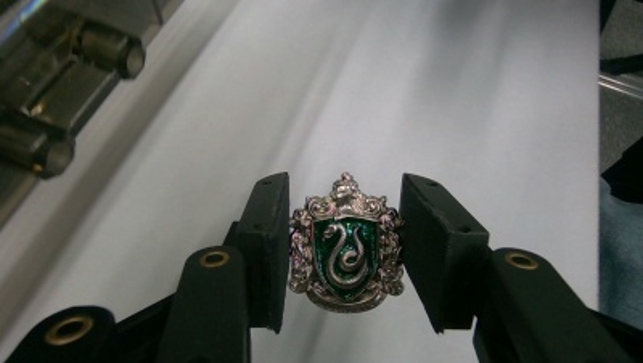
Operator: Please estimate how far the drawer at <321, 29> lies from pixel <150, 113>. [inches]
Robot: No drawer in this image
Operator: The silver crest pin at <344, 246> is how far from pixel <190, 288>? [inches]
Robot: About 1.5 in
